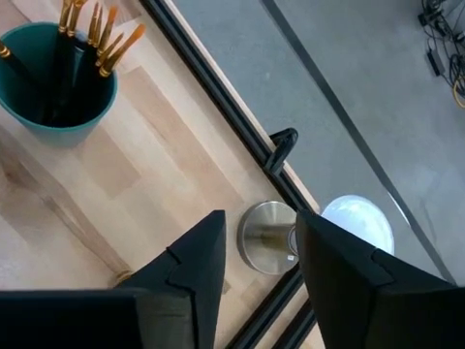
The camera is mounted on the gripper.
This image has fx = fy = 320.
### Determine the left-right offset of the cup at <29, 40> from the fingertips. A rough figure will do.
17 cm left.

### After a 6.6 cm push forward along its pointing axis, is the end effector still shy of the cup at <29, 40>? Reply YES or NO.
YES.

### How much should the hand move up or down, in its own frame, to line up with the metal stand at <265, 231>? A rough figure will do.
16 cm down.

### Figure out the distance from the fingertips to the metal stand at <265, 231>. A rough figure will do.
31 cm.

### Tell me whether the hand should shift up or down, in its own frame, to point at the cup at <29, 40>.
Up.

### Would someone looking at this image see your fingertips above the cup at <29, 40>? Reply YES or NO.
NO.

